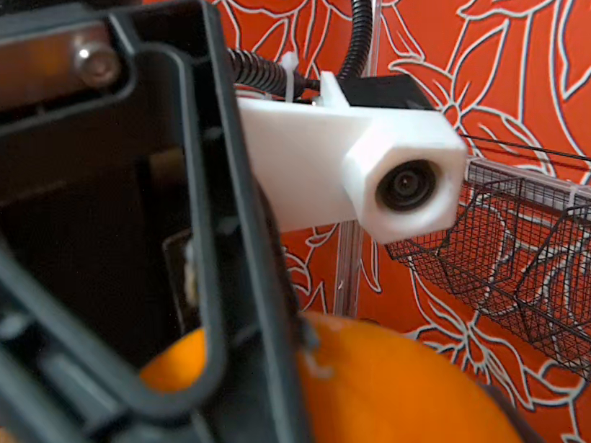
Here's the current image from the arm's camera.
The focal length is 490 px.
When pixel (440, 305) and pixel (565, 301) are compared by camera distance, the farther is pixel (440, 305).
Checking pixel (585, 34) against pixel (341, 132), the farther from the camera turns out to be pixel (585, 34).
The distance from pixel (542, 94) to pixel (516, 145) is 73 millimeters.
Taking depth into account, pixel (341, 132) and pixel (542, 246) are 564 millimeters apart.
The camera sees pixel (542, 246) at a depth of 610 millimeters.
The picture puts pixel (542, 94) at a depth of 591 millimeters.
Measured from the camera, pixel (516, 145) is 636 millimeters away.
